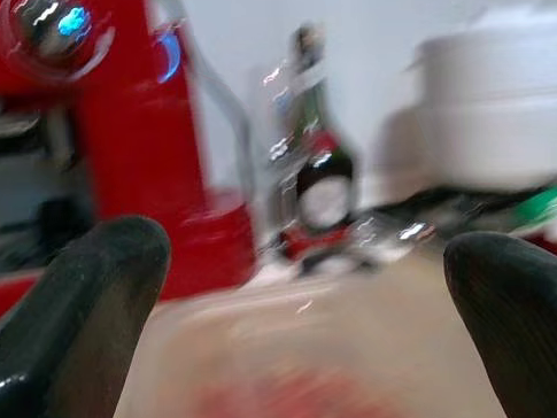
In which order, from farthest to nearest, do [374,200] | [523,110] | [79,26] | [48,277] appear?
[374,200] > [523,110] > [79,26] > [48,277]

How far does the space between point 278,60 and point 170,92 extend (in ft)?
0.83

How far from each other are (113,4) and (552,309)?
15.03 inches

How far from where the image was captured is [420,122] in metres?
0.57

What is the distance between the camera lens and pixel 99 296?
2.62 inches

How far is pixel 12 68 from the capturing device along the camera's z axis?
349 mm

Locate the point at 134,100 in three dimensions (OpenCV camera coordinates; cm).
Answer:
(-12.0, -9.0, 38.8)

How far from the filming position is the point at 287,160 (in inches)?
20.68

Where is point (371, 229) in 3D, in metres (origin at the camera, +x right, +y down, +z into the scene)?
(0.108, 0.024, 0.552)

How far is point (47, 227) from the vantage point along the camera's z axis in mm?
502

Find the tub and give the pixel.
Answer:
[296,413]

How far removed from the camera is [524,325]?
0.07m

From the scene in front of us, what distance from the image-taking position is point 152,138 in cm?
39.9

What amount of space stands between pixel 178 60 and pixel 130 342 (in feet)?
1.25

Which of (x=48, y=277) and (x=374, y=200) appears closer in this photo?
(x=48, y=277)

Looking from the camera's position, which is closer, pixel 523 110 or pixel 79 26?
pixel 79 26

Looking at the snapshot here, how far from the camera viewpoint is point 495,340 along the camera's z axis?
0.08 metres
